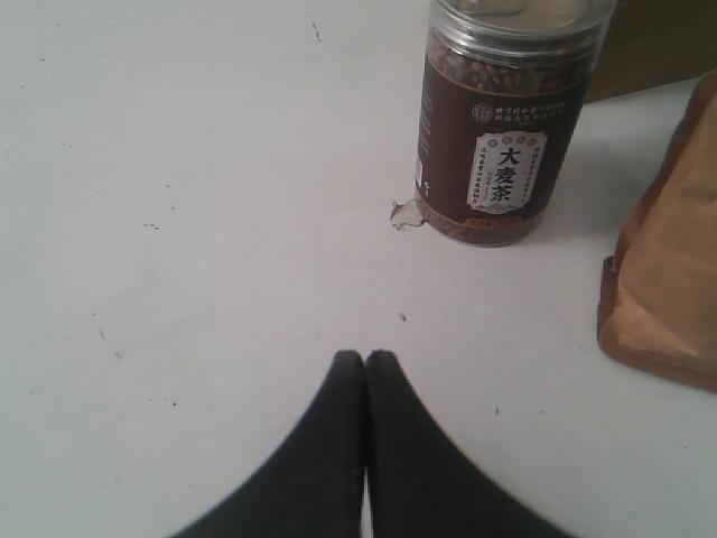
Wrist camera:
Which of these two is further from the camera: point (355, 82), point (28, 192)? Point (355, 82)
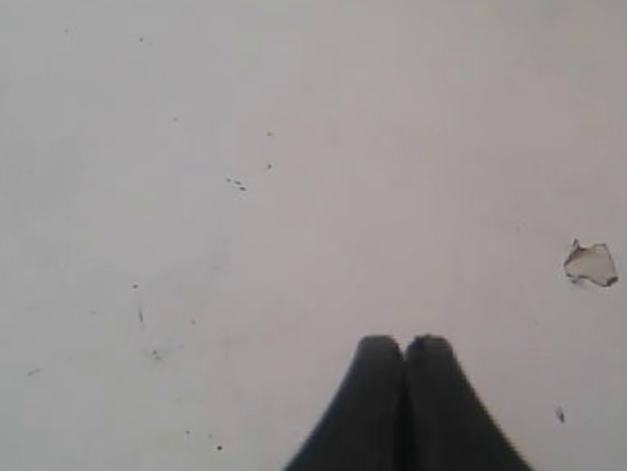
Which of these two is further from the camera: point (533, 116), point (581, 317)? Point (533, 116)
